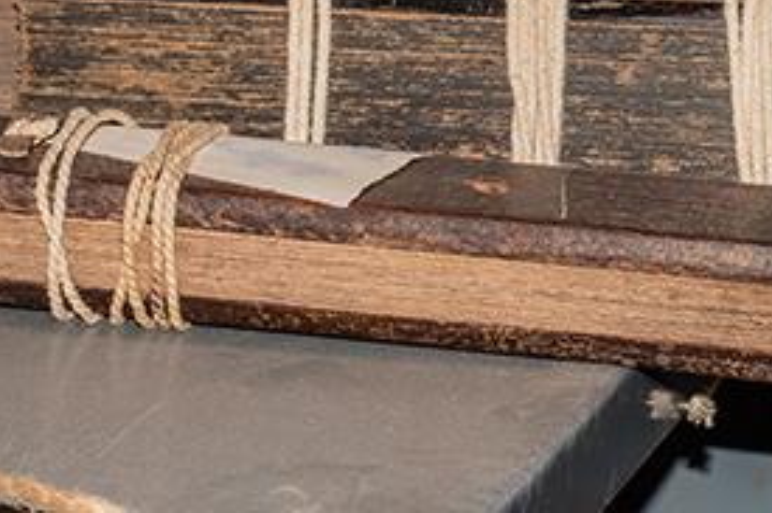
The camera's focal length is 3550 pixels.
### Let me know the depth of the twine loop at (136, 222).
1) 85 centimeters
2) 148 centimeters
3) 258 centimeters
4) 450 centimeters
1

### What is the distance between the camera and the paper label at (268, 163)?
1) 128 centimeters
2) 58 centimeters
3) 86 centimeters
3

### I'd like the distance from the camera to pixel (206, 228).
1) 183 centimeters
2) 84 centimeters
2

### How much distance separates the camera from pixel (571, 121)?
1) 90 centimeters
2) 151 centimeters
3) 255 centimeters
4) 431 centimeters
1

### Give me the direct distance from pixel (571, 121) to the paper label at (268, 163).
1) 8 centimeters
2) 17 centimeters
1

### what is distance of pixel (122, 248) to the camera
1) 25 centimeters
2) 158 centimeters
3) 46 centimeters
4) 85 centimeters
4

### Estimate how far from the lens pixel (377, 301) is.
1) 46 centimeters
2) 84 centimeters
2

